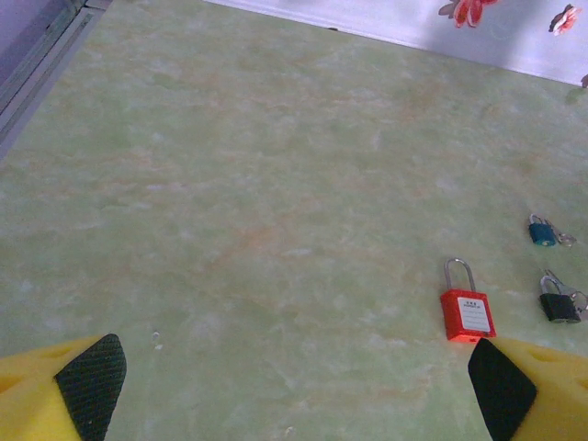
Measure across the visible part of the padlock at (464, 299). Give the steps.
True size ≈ 4.3 cm
Edges: (442, 305), (486, 295)
Size in the image = √((486 − 442)² + (305 − 295)²) = 45 px
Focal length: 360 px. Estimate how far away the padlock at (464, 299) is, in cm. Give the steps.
Distance = focal length × true size ÷ size in the image = 360 × 4.3 ÷ 45 = 34.4 cm
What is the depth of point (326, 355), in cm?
30.8
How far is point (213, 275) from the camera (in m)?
0.328
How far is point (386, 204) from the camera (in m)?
0.414
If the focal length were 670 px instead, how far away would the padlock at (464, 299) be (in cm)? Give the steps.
Distance = focal length × true size ÷ size in the image = 670 × 4.3 ÷ 45 = 64.0 cm
